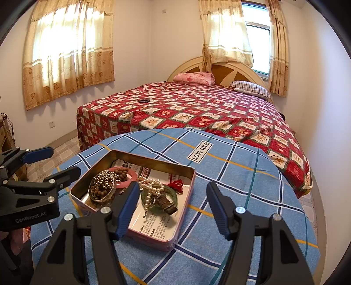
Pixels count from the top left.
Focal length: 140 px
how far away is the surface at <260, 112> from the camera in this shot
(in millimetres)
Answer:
800
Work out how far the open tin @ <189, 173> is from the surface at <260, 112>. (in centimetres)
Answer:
88.3
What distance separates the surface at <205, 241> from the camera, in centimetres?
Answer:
16.5
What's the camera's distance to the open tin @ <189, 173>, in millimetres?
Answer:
258
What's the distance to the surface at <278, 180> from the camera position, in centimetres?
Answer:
23.9
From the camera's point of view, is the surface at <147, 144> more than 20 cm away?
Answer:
yes
